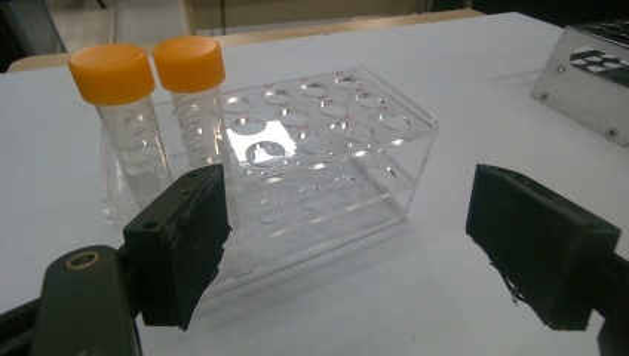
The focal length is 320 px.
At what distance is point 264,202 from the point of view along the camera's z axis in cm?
15.5

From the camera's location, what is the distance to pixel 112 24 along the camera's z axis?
2.449 metres

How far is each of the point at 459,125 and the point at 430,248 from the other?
0.504 feet

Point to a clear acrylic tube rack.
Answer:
(334, 149)

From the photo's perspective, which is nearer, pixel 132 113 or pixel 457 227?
pixel 132 113

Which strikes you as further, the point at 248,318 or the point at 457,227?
the point at 457,227

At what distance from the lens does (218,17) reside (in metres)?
1.420

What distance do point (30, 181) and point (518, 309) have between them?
318 millimetres

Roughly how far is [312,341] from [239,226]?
6.6cm

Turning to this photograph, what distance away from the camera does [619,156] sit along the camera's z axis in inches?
10.88

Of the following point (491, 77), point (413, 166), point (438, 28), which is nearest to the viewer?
point (413, 166)

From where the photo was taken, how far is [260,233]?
0.167 meters

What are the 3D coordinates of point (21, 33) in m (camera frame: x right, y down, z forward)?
(-1.026, -0.508, 1.124)

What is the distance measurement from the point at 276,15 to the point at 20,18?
3.182 feet

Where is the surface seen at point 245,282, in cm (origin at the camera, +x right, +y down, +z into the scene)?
(-3.7, 5.7, 17.5)

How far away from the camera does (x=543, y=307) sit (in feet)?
0.230

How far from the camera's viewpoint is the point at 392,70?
1.262ft

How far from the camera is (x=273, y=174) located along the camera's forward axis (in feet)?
0.452
